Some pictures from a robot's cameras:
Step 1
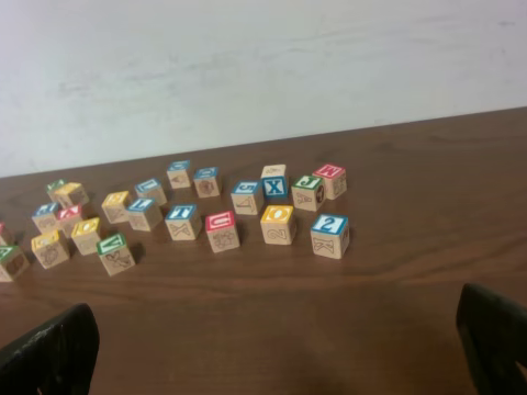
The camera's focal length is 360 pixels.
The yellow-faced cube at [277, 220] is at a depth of 370 millimeters.
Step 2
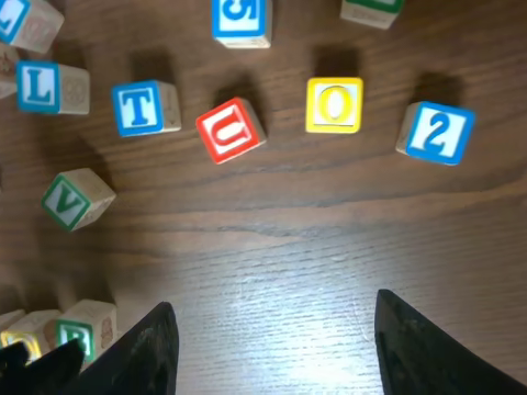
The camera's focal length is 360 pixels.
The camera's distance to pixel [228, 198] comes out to 250 millimeters.
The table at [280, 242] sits 250 millimeters from the camera.
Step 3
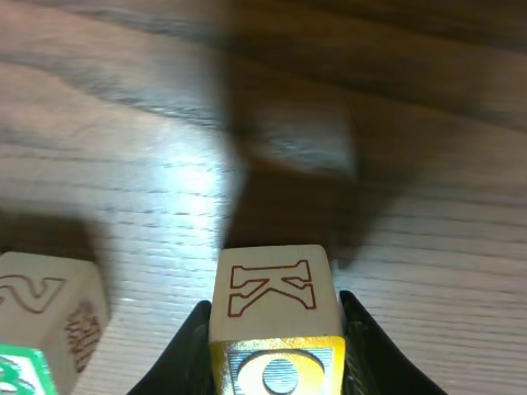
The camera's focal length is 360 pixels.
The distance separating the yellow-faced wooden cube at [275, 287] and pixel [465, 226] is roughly 53 millimeters.
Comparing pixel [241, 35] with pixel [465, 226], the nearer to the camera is pixel [241, 35].
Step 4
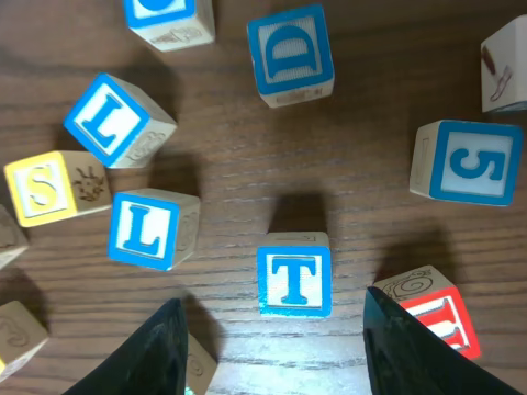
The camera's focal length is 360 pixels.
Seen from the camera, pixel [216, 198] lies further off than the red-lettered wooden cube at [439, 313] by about 41 millimeters.
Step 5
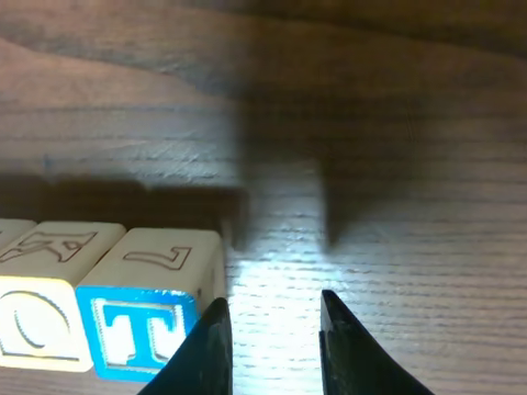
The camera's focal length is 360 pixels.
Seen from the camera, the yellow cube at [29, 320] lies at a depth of 90 millimeters.
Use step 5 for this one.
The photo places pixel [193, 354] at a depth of 66 millimeters.
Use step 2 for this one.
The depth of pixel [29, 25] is 223 millimeters.
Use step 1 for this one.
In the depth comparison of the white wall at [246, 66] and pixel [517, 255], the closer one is pixel [517, 255].
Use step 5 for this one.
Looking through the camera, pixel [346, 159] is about 97 millimeters away.
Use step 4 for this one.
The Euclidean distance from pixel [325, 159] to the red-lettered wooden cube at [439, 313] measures 81 millimeters.
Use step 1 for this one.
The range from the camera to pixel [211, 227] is 380 millimeters.
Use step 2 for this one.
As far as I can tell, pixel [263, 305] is 262 millimeters from the camera.
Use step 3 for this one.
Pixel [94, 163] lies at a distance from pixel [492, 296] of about 119 millimeters.
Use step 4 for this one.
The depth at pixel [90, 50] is 183 millimeters.
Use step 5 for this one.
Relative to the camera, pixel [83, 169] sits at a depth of 107 millimeters.
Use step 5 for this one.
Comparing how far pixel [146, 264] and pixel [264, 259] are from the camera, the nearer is pixel [146, 264].
